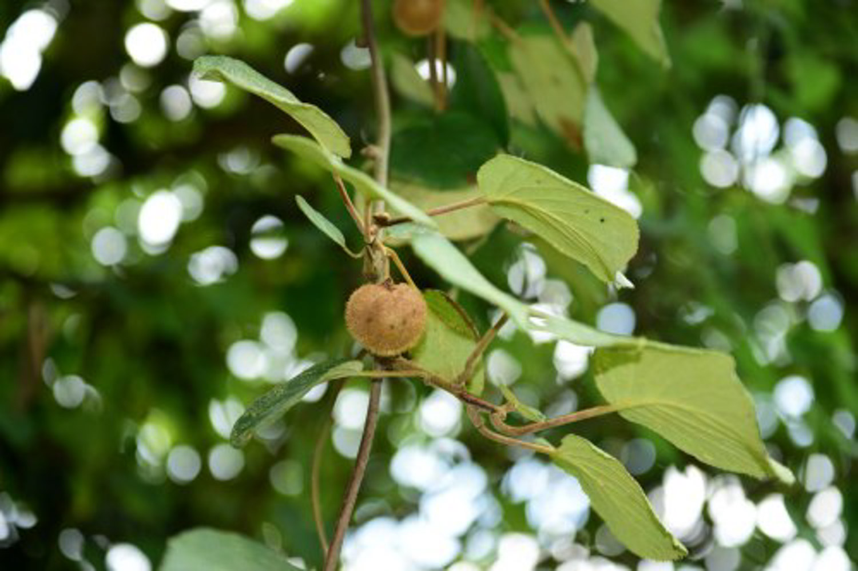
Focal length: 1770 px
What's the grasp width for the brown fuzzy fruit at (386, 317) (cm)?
Best guess: 3.1 centimetres.

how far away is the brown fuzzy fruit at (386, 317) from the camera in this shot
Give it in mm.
681 millimetres, roughly.

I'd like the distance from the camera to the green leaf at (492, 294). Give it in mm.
611 millimetres from the camera.

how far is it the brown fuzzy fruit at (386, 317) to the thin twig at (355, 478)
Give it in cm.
About 6.4 centimetres apart.

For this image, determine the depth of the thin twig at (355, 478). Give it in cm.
68.5 centimetres from the camera.

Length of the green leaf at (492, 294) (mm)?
It's 96 millimetres long.

